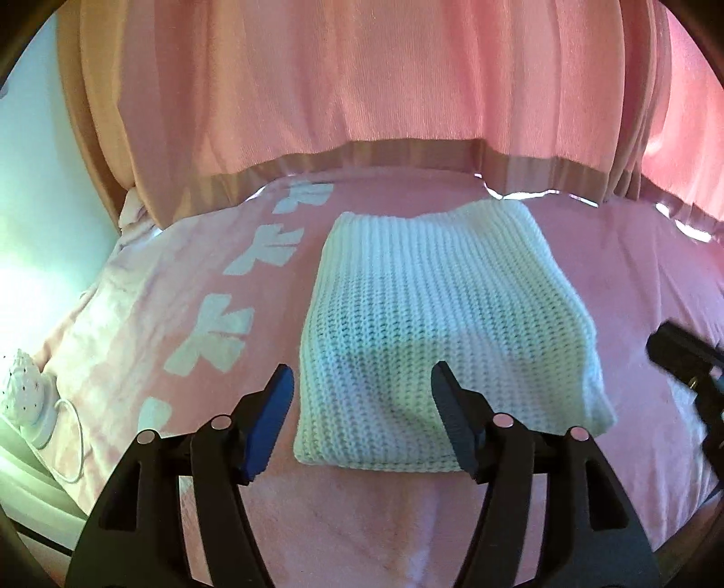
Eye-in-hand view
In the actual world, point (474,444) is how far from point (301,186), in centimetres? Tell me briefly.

About 50.1 cm.

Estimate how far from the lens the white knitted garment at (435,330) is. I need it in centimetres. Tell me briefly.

The depth is 16.7 cm.

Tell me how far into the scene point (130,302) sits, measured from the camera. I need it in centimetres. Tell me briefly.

Looks like 31.8 cm.

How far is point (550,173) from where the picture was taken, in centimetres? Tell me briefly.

Looks like 37.8 cm.

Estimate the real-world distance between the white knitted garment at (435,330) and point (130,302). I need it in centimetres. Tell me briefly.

roughly 42.9 cm

